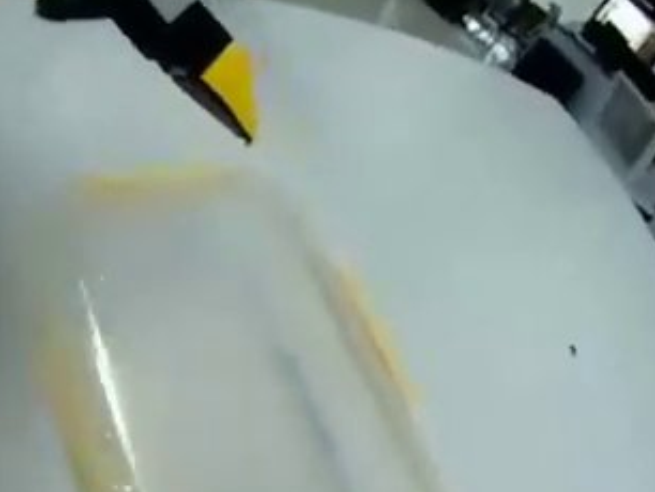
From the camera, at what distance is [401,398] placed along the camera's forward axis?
0.797ft

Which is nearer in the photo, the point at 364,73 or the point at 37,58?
the point at 37,58

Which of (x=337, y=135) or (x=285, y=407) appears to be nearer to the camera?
(x=285, y=407)

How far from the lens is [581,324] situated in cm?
39.2

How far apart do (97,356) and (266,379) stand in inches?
3.25

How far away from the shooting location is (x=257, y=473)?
0.182 m

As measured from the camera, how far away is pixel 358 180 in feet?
1.130

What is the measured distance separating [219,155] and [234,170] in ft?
0.052

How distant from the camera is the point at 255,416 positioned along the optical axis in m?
0.199

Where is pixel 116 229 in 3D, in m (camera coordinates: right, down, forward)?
(-0.112, -0.011, 0.226)

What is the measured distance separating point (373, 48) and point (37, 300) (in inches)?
19.79

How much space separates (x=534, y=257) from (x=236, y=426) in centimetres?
33.5

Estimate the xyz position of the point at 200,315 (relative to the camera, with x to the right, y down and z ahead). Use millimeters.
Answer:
(-63, 34, 218)

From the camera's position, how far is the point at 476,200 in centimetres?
41.7

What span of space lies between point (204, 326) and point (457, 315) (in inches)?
6.95

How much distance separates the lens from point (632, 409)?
366 mm

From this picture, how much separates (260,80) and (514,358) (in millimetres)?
305

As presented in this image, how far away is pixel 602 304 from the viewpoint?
0.443m

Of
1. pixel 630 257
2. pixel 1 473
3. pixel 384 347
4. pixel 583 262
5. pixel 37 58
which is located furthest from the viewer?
pixel 630 257

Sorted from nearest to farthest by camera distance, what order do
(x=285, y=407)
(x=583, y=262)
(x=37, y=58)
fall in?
1. (x=285, y=407)
2. (x=37, y=58)
3. (x=583, y=262)

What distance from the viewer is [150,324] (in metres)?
0.203

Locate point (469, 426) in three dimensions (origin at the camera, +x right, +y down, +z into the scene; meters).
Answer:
(0.091, 0.106, 0.254)

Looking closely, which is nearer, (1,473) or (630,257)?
(1,473)
